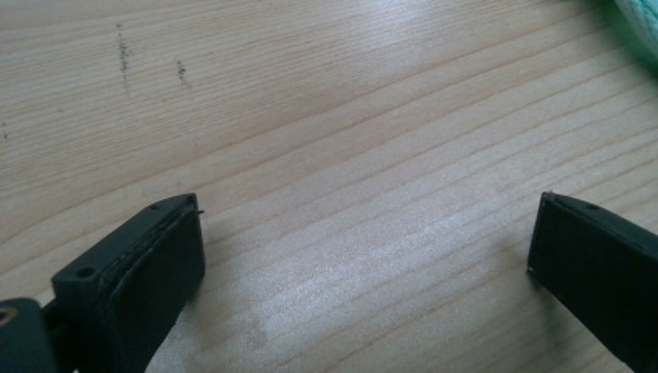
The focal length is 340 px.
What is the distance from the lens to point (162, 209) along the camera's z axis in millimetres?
76

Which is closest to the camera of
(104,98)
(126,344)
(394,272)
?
(126,344)

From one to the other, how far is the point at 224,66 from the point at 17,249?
3.63 inches

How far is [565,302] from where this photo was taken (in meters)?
0.078

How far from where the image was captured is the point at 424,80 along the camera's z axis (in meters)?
0.129

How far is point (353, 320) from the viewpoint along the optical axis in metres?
0.094

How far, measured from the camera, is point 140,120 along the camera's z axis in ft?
0.406

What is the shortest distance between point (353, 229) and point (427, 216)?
0.024m

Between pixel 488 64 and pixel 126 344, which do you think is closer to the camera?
pixel 126 344

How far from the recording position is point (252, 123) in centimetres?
12.2

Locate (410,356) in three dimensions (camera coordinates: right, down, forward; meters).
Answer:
(0.022, 0.046, 0.090)

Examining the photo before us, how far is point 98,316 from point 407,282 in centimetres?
7.5

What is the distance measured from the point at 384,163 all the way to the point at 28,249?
0.115 m

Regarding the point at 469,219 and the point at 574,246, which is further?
the point at 469,219

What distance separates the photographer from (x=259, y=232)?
0.342 feet

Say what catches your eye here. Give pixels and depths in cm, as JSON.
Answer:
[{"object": "garment", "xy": [640, 24], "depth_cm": 12.8}]

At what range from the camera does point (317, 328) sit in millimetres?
93

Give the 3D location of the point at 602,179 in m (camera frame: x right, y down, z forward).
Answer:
(0.089, -0.002, 0.109)
